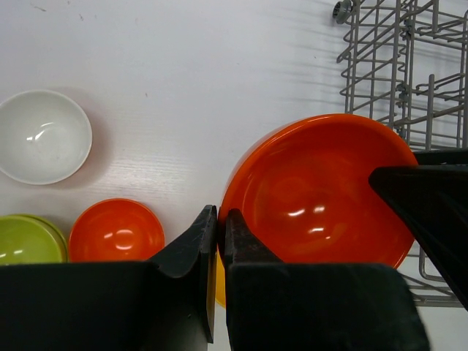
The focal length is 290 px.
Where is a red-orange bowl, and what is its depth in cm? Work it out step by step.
Position in the image: (118, 229)
Endpoints: (72, 231), (162, 228)
Size in the image = sqrt((162 - 72)^2 + (231 - 228)^2) = 90 px
Real size: about 10.5 cm
Distance from the camera = focal length * real size / size in the image = 290 * 10.5 / 90 = 33.8 cm
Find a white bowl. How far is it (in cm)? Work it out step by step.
Position in the image: (46, 134)
Endpoints: (46, 91), (46, 183)
Size in the image = 183 - 91 = 92 px
Real size: about 11.4 cm
Distance from the camera = focal length * real size / size in the image = 290 * 11.4 / 92 = 35.9 cm
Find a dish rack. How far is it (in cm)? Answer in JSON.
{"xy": [420, 99], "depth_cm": 47.3}
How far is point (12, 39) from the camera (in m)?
0.390
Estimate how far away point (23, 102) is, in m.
0.347
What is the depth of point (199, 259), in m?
0.079
